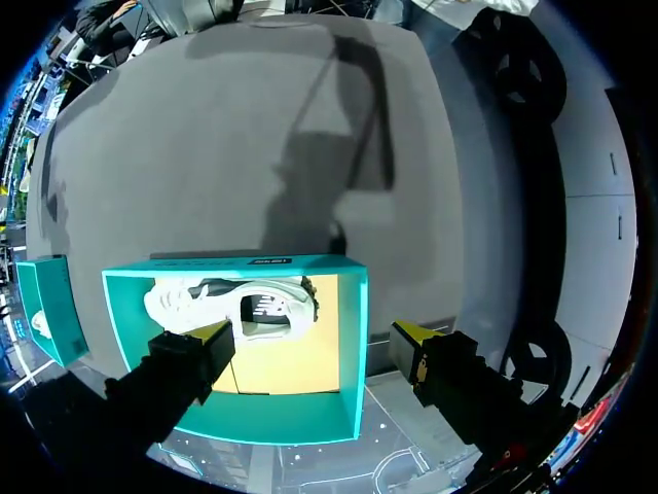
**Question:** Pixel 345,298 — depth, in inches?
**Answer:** 12.3

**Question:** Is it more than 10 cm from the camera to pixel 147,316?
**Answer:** yes

